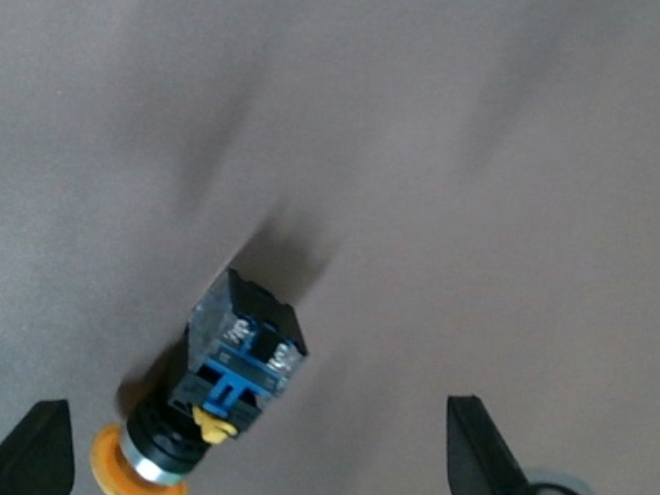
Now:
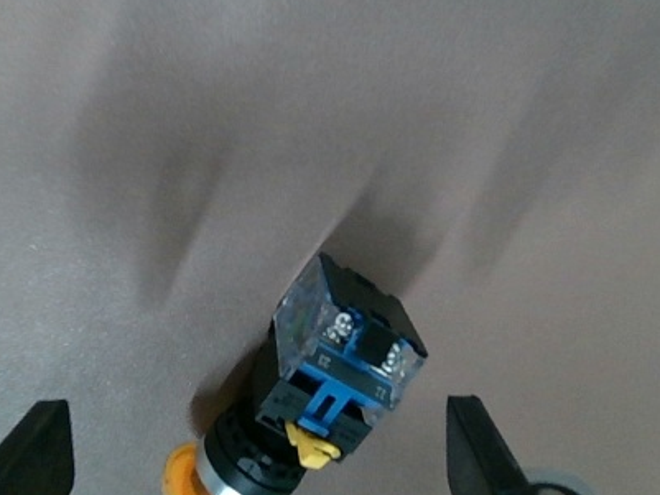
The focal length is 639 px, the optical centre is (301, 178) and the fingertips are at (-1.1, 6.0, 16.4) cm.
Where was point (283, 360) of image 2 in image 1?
[193, 356]
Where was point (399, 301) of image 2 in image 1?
[291, 308]
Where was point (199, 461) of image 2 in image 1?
[122, 437]
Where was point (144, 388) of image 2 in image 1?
[77, 378]
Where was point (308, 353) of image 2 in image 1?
[212, 351]
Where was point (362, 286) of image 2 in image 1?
[262, 296]
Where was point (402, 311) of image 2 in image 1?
[293, 317]
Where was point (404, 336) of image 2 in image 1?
[290, 338]
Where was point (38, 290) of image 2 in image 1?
out of view
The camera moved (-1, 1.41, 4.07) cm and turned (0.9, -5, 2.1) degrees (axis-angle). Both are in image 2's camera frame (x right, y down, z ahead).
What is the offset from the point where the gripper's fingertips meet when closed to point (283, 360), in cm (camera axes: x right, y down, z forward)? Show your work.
Same point in image 1: (193, 356)
Lens distortion: small
Corrected for the turn = (193, 356) rotated by (-0.9, 5, -2.1) degrees = (256, 368)
Disparity in x = 256 − 283 = -27 px
Pixels from centre = 256 − 301 = -45 px
Depth = (focal length × move right − pixels from centre × move ahead) / disparity = (639 × (-1) − (-45) × 4.07) / (-27) = (-639 − (-183.15)) / (-27) = -455.85 / (-27) = 16.9 cm
Right of the camera = (x − centre x) × depth / focal length = (283 − 301) × 16.9 / 639 = -0.5 cm
Down from the camera = (y − centre y) × depth / focal length = (360 − 178) × 16.9 / 639 = 4.8 cm
From the fingertips = (right, down, depth) − fingertips = (-0.5, 4.8, 16.9) − (-1.1, 6.0, 16.4) = (0.6, -1.2, 0.5) cm
Would closing now pinch that exact spot? maybe
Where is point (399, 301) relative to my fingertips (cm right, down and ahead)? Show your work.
Same point in image 1: (291, 308)
Lens distortion: small
Corrected for the turn = (291, 308) rotated by (-0.9, 5, -2.1) degrees = (352, 318)
Disparity in x = 352 − 399 = -47 px
Pixels from centre = 352 − 301 = 51 px
Depth = (focal length × move right − pixels from centre × move ahead) / disparity = (639 × (-1) − 51 × 4.07) / (-47) = (-639 − 207.57) / (-47) = -846.57 / (-47) = 18.0 cm
Right of the camera = (x − centre x) × depth / focal length = (399 − 301) × 18.0 / 639 = 2.8 cm
Down from the camera = (y − centre y) × depth / focal length = (301 − 178) × 18.0 / 639 = 3.5 cm
From the fingertips = (right, down, depth) − fingertips = (2.8, 3.5, 18.0) − (-1.1, 6.0, 16.4) = (3.9, -2.5, 1.6) cm
Would closing now pinch that exact spot? no
